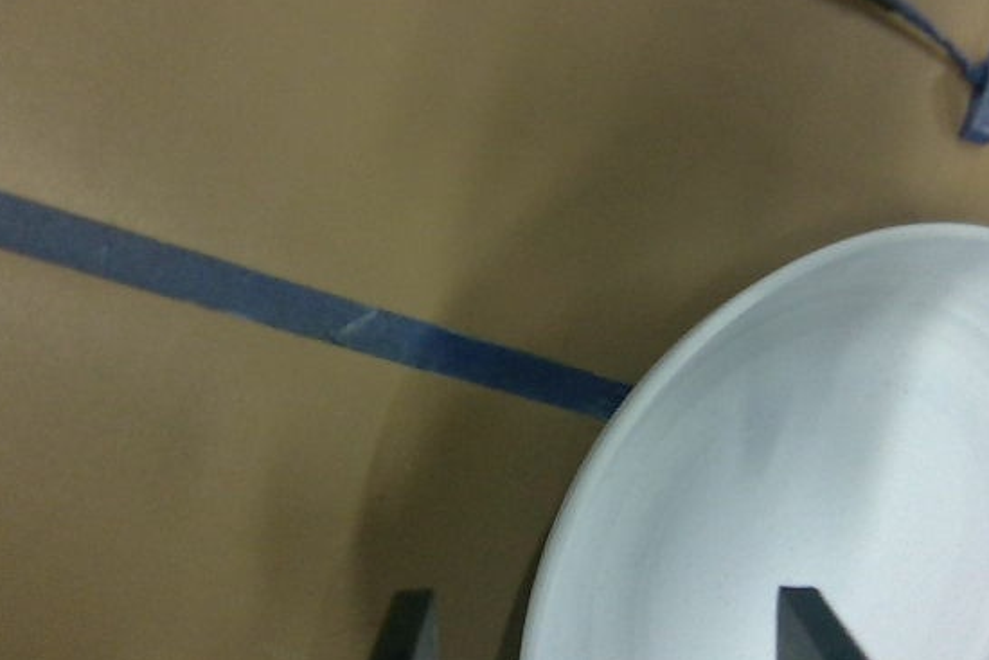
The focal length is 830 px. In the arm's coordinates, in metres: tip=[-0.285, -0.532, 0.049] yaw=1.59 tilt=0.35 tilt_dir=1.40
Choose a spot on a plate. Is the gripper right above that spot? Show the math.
Plate: pixel (876, 432)
Going straight down, the gripper lands at: (517, 524)
Offset right in the picture ≈ 0.104 m
Offset up in the picture ≈ 0.015 m
Picture right, in the arm's axes = (cos(yaw), sin(yaw)) = (cos(1.59), sin(1.59)) = (-0.019, 1.000)
Picture up, in the arm's axes = (-sin(yaw), cos(yaw)) = (-1.000, -0.019)
Move = offset right · picture right + offset up · picture up = 0.104 · (-0.019, 1.000) + 0.015 · (-1.000, -0.019) = (-0.017, 0.104) m
New position = tip + move = (-0.285, -0.532) + (-0.017, 0.104) = (-0.302, -0.428) m
Length of the move = √((-0.017)² + 0.104²) = 0.105 m
Lined up (within 0.02 m)? 0.105 ≥ 0.02, so no
